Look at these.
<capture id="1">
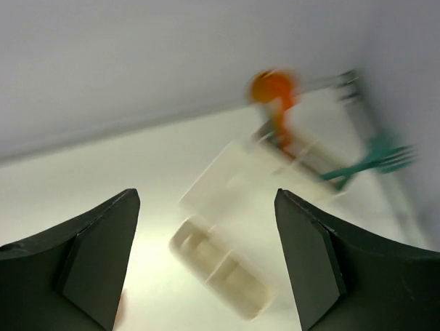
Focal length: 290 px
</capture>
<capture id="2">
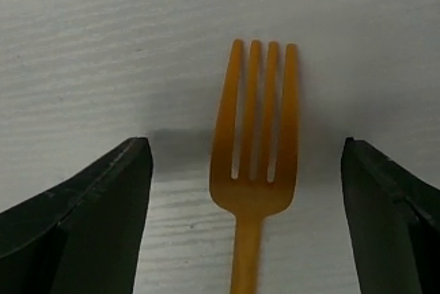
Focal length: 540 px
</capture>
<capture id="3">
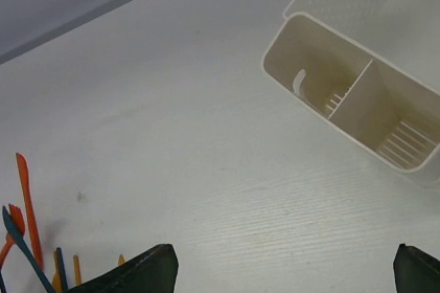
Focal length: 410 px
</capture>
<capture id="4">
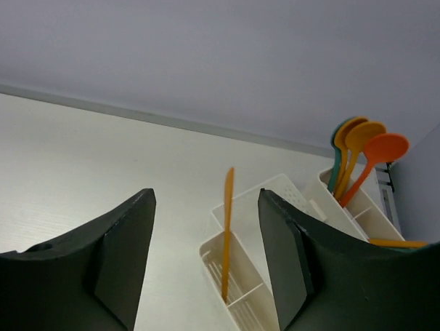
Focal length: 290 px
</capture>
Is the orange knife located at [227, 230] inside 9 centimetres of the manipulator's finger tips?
no
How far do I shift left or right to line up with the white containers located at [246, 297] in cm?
3.9 centimetres to the right
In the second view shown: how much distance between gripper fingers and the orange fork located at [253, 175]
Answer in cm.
0.8 centimetres
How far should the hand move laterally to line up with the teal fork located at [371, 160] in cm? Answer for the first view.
18.5 centimetres to the right
